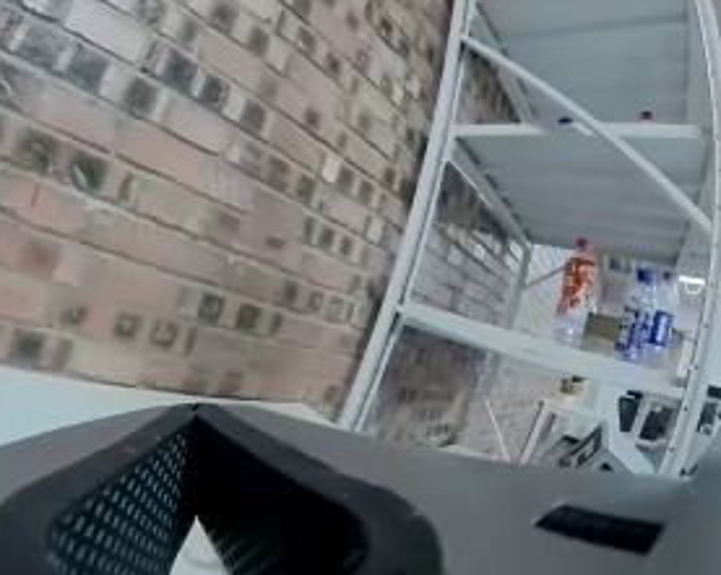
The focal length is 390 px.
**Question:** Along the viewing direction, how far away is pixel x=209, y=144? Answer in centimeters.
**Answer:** Around 51.2cm.

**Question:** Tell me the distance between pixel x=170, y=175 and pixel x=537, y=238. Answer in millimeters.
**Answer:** Around 1547mm, point to point.

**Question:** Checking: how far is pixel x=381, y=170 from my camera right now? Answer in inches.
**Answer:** Approximately 33.8in.

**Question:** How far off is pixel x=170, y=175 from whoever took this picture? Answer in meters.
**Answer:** It's roughly 0.476m from the lens.

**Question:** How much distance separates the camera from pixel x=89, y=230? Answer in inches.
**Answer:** About 15.9in from the camera.

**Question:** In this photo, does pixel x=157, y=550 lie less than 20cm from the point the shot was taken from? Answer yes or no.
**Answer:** yes

